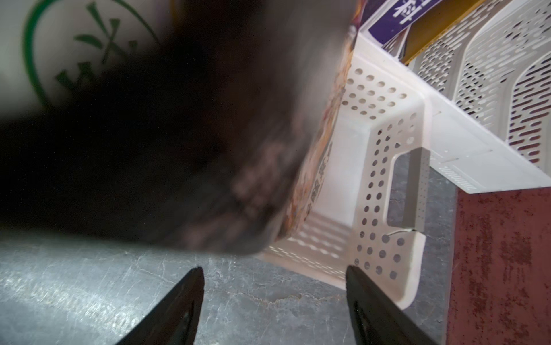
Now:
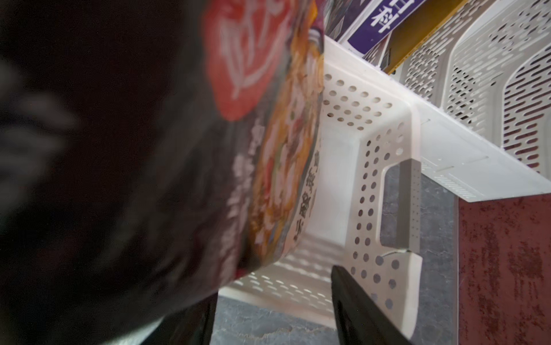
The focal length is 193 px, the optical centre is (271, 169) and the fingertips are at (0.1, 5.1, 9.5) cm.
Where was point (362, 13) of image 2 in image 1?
[386, 3]
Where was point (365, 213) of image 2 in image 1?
[373, 196]
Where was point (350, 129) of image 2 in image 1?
[363, 118]
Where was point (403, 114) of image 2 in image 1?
[416, 105]
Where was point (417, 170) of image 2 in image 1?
[426, 158]
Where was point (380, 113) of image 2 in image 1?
[394, 103]
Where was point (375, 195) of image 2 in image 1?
[384, 181]
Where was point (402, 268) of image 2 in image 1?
[407, 245]
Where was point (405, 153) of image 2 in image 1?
[416, 142]
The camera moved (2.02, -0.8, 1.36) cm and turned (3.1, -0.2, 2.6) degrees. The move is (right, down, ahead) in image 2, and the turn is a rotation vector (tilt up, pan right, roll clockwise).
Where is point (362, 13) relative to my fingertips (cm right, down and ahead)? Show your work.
In image 1: (386, 3)
Lens distortion: small
With the camera's turn undone = (386, 3) rotated by (-3.1, 0.2, -2.6) degrees = (375, 15)
Shift in x = 375 − 362 = 13 px
Pixels from centre = 375 − 271 = 104 px
Depth = (focal length × move right − pixels from centre × move ahead) ÷ shift = (193 × 2.02 − 104 × 1.36) ÷ 13 = (389.86 − 141.44) ÷ 13 = 248.42 ÷ 13 = 19.1 cm
Right of the camera ≈ 9.1 cm
Down from the camera ≈ -14.3 cm
From the fingertips = (right, down, depth) − fingertips = (9.1, -14.3, 19.1) − (0.1, 5.1, 9.5) = (9.0, -19.4, 9.6) cm
Between the fingers? no
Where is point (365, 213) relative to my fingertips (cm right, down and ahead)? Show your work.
In image 1: (373, 196)
Lens distortion: small
With the camera's turn undone = (373, 196) rotated by (-3.1, 0.2, -2.6) degrees = (376, 202)
Shift in x = 376 − 365 = 11 px
Pixels from centre = 376 − 271 = 105 px
Depth = (focal length × move right − pixels from centre × move ahead) ÷ shift = (193 × 2.02 − 105 × 1.36) ÷ 11 = (389.86 − 142.8) ÷ 11 = 247.06 ÷ 11 = 22.5 cm
Right of the camera ≈ 11.0 cm
Down from the camera ≈ 4.8 cm
From the fingertips = (right, down, depth) − fingertips = (11.0, 4.8, 22.5) − (0.1, 5.1, 9.5) = (10.9, -0.3, 13.0) cm
Between the fingers? no
